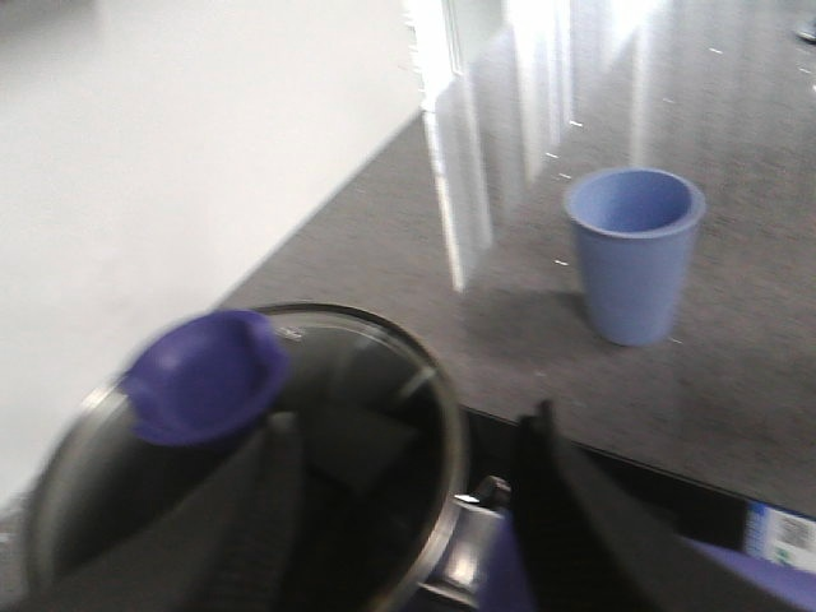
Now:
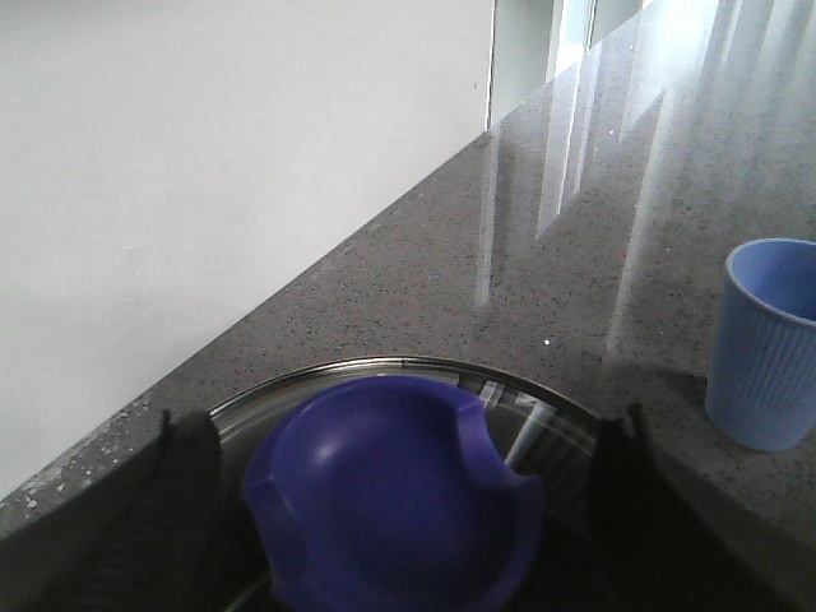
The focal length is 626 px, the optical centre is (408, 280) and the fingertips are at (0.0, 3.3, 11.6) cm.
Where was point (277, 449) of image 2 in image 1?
[145, 358]
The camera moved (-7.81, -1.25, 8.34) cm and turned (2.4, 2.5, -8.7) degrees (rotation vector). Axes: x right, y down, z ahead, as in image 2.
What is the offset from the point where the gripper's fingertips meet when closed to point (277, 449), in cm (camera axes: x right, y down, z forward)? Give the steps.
Match in image 1: (145, 358)
Lens distortion: small
Without the rotation = (145, 358) rotated by (-2.4, -2.5, 8.7) degrees = (100, 343)
Disparity in x = 100 - 277 = -177 px
Pixels from centre = 100 - 408 = -308 px
Depth = (focal length * move right - pixels from centre * move ahead) / disparity = (626 * (-7.81) - (-308) * 8.34) / (-177) = (-4889.06 - (-2568.72)) / (-177) = -2320.34 / (-177) = 13.1 cm
Right of the camera = (x - centre x) * depth / focal length = (277 - 408) * 13.1 / 626 = -2.7 cm
Down from the camera = (y - centre y) * depth / focal length = (449 - 280) * 13.1 / 626 = 3.5 cm
Offset = (right, down, depth) - fingertips = (-2.7, 3.5, 13.1) - (0.0, 3.3, 11.6) = (-2.7, 0.2, 1.5) cm
Would closing now pinch that exact spot? maybe
